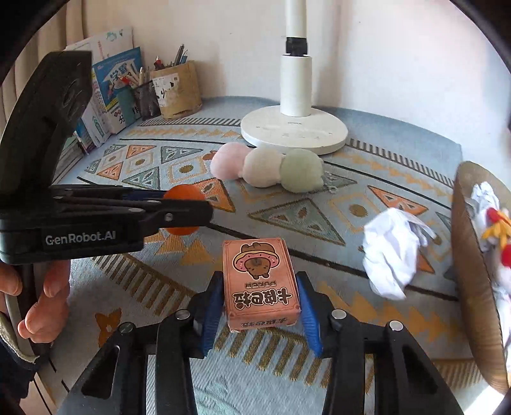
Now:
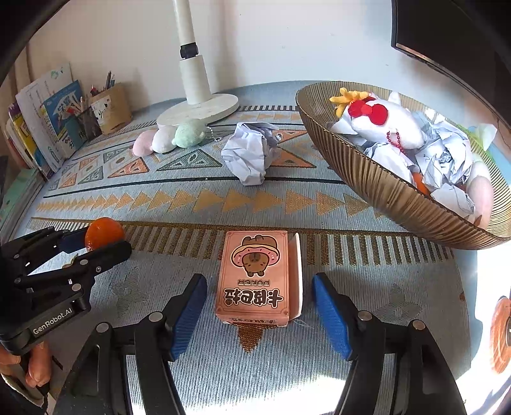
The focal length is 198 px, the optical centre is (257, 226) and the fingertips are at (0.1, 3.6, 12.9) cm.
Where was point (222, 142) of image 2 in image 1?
[340, 197]
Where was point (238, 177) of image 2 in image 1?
[370, 279]
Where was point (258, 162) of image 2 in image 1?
[406, 279]
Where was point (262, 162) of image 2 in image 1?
[410, 278]
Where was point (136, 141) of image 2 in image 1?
[216, 153]
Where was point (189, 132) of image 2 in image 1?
[302, 174]
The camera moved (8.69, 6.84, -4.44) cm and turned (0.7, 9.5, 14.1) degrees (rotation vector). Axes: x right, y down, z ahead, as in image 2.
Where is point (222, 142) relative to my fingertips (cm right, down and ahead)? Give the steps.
Same point in image 1: (340, 197)
Lens distortion: too large to triangulate
Depth by eye: about 23.9 cm
Right of the camera: about -4.7 cm
Down from the camera: about -11.1 cm
Offset = (right, down, depth) - fingertips = (-4.7, -11.1, 23.9) - (0.1, 3.6, 12.9) = (-4.8, -14.7, 11.0) cm
Would closing now pinch that exact spot? no
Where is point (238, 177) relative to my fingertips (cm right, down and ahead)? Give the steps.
Same point in image 1: (370, 279)
Lens distortion: too large to triangulate
Depth by eye: about 17.2 cm
Right of the camera: about -1.8 cm
Down from the camera: about -4.4 cm
Offset = (right, down, depth) - fingertips = (-1.8, -4.4, 17.2) - (0.1, 3.6, 12.9) = (-1.9, -8.0, 4.3) cm
Would closing now pinch that exact spot? no
